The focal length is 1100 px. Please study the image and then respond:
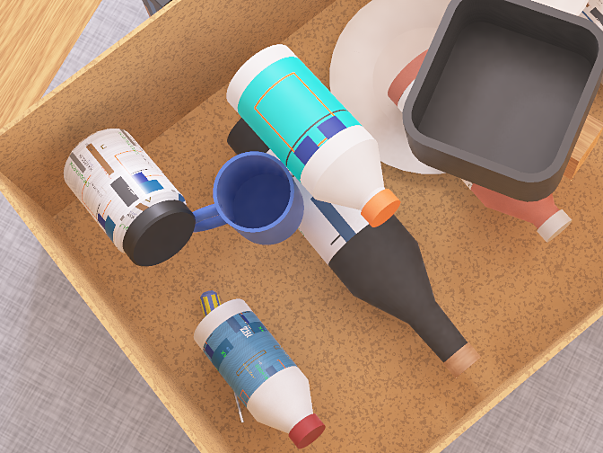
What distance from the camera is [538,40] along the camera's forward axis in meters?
0.951

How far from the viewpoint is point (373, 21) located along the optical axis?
1082 millimetres

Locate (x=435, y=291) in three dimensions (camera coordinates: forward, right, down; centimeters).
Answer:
(103.2, 12.6, 6.1)

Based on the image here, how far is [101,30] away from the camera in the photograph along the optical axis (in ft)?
3.638

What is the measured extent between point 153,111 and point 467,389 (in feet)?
1.268

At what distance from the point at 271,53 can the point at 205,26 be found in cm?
8.9

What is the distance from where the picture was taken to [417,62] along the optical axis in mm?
1002

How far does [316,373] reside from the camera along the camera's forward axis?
3.348 ft

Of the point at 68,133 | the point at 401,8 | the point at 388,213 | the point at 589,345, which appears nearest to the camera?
the point at 388,213

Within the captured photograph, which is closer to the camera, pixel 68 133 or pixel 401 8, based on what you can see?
pixel 68 133

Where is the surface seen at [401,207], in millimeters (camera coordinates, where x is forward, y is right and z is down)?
(1051, 96, -18)

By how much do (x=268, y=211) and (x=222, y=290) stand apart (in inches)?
4.19

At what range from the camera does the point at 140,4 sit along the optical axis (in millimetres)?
1113

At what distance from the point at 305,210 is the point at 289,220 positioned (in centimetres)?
6.9

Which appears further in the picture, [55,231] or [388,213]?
[55,231]

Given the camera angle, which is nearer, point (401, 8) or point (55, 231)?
point (55, 231)

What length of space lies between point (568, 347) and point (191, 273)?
36.0 cm

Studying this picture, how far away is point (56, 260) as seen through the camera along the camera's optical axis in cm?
83.2

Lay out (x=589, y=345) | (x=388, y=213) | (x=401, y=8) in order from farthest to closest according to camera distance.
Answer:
(x=401, y=8)
(x=589, y=345)
(x=388, y=213)

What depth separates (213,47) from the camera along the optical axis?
991 mm

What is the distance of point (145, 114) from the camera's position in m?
1.013

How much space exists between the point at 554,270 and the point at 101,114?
439mm

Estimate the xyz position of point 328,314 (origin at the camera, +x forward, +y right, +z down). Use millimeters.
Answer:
(1032, 26, 82)
